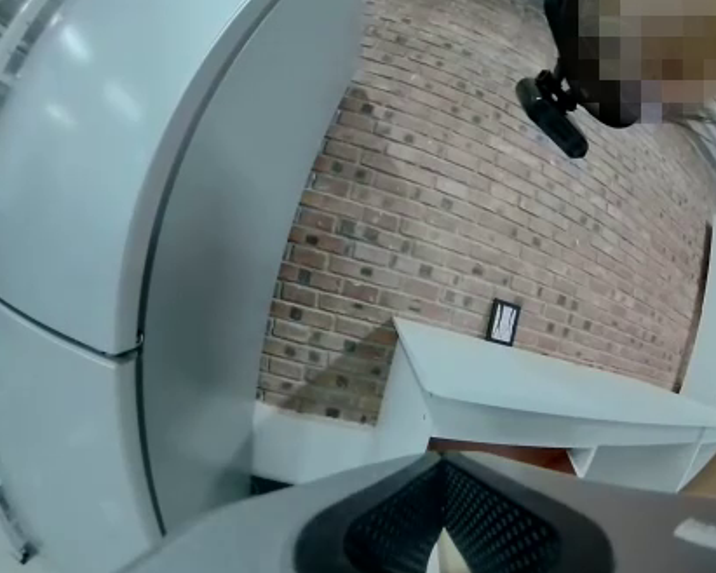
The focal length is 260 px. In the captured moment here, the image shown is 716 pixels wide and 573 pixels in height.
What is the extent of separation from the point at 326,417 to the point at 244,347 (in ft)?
1.25

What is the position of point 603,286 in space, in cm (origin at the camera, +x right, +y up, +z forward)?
(100.8, 3.6, 79.2)

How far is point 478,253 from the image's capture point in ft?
2.69

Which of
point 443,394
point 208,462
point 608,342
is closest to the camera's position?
point 443,394

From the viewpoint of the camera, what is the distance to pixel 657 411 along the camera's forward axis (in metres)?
0.30

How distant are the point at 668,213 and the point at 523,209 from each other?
101.1 centimetres

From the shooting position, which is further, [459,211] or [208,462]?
[459,211]

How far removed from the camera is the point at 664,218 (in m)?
0.77

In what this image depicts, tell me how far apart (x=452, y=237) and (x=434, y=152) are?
0.30 m

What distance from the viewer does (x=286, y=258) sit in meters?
0.84

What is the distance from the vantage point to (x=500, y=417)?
0.896 ft

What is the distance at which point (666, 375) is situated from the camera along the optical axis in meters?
0.76

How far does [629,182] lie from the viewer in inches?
30.82

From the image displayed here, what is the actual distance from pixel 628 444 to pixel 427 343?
1.494 feet

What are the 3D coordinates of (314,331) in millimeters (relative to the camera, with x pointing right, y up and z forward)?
(-140, -140, 842)

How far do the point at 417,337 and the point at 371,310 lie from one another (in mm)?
286

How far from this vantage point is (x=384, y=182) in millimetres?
833

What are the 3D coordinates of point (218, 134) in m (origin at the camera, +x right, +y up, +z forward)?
(-0.195, 0.204, 0.339)

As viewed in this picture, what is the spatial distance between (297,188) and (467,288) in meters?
0.60

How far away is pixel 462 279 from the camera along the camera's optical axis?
2.696ft

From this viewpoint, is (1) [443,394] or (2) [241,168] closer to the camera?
(1) [443,394]

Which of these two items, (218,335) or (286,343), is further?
(286,343)

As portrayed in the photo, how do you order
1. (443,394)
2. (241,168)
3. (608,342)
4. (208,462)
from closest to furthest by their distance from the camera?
1. (443,394)
2. (241,168)
3. (208,462)
4. (608,342)
